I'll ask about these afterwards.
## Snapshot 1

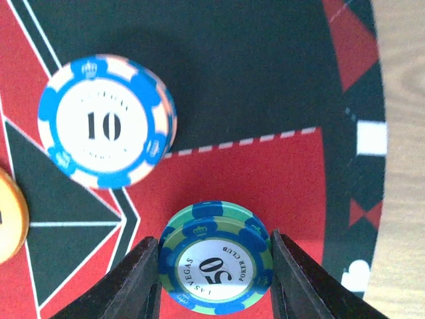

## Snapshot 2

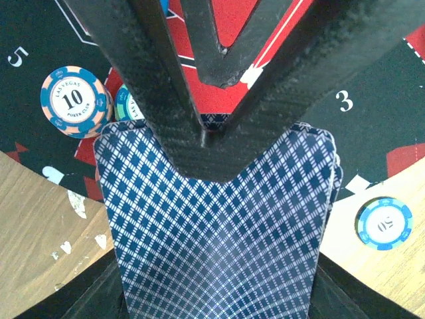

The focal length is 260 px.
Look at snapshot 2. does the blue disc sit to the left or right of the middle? right
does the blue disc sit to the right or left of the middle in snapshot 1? left
